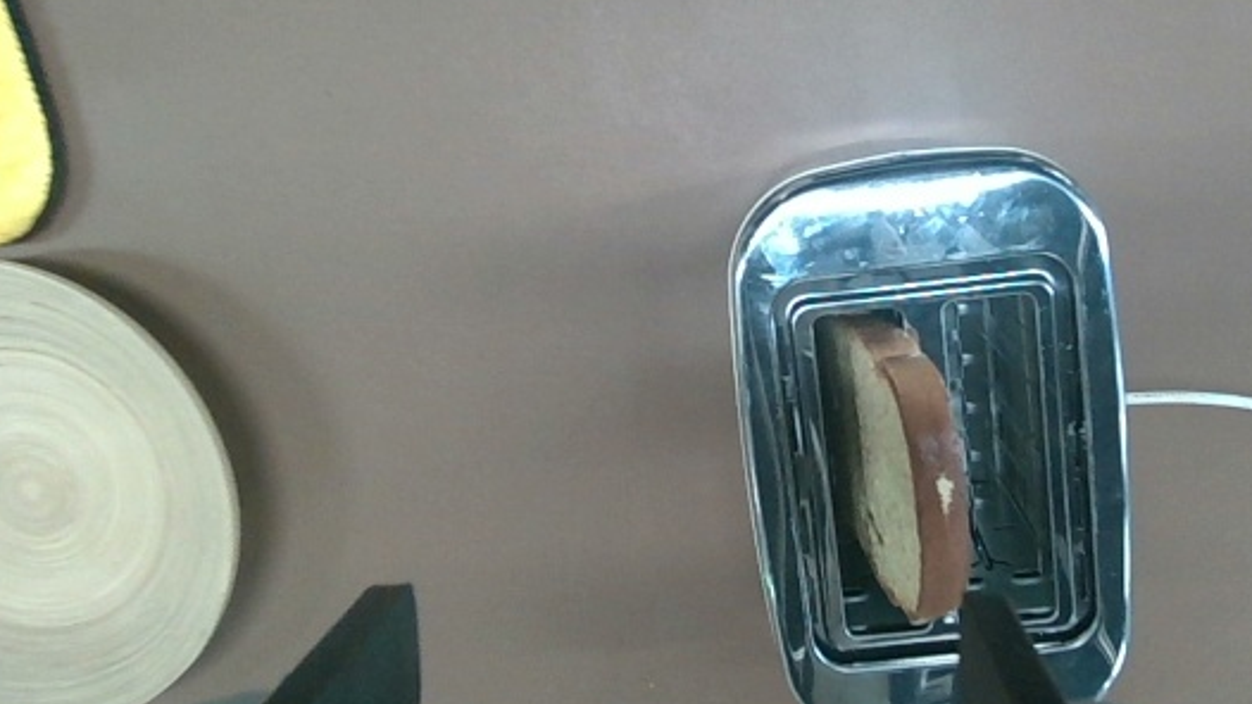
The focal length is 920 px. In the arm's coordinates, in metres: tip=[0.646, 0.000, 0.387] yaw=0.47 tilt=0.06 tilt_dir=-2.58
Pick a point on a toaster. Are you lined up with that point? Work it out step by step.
Toaster: pixel (1041, 212)
Spot straight below the gripper: (760, 362)
Offset right in the image ≈ 0.109 m
Offset up in the image ≈ 0.059 m
Image right, in the arm's axes = (cos(yaw), sin(yaw)) = (cos(0.47), sin(0.47)) = (0.892, 0.453)
Image up, in the arm's axes = (-sin(yaw), cos(yaw)) = (-0.453, 0.892)
Move = offset right × image right + offset up × image up = 0.109 × (0.892, 0.453) + 0.059 × (-0.453, 0.892) = (0.071, 0.102) m
Target = tip + move = (0.646, 0.000) + (0.071, 0.102) = (0.717, 0.102) m
Length of the move = √(0.071² + 0.102²) = 0.124 m
Lined up (within 0.02 m)? 0.124 ≥ 0.02, so no
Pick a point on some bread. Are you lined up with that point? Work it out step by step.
Bread: pixel (903, 474)
Spot straight below the gripper: (760, 362)
Offset right in the image ≈ 0.053 m
Offset up in the image ≈ -0.031 m
Image right, in the arm's axes = (cos(yaw), sin(yaw)) = (cos(0.47), sin(0.47)) = (0.892, 0.453)
Image up, in the arm's axes = (-sin(yaw), cos(yaw)) = (-0.453, 0.892)
Move = offset right × image right + offset up × image up = 0.053 × (0.892, 0.453) + (-0.031) × (-0.453, 0.892) = (0.061, -0.004) m
Target = tip + move = (0.646, 0.000) + (0.061, -0.004) = (0.707, -0.004) m
Length of the move = √(0.061² + (-0.004)²) = 0.061 m
Lined up (within 0.02 m)? 0.061 ≥ 0.02, so no
